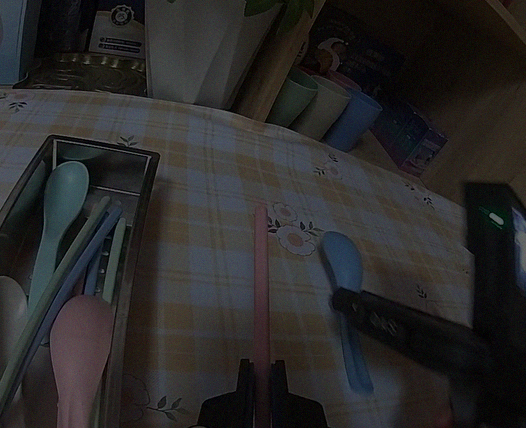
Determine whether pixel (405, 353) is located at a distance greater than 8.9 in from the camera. no
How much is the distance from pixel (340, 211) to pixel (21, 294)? The distance is about 13.1 in.
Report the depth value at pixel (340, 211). Maybe 15.7 in.
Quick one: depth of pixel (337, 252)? That's 11.7 in.
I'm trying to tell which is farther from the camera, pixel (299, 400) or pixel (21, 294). Pixel (21, 294).
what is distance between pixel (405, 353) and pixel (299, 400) Roughly 3.3 in in a straight line.
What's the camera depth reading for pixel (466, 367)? I'd say 4.9 in.
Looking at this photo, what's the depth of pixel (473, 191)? Around 6.2 in.
